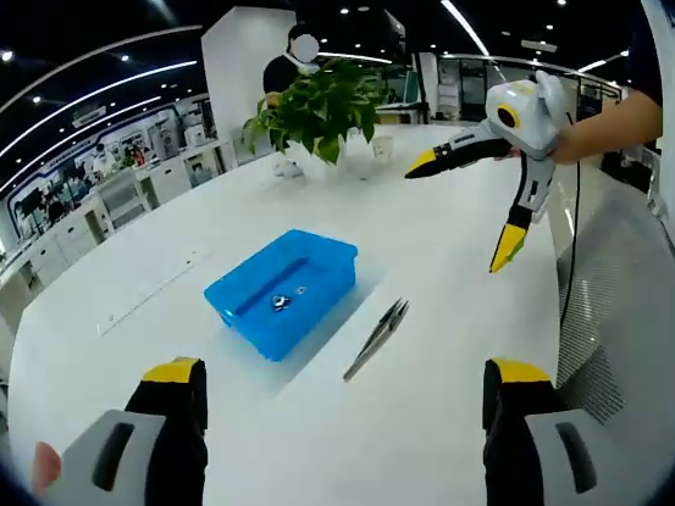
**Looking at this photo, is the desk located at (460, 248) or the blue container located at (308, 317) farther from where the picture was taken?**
The desk.

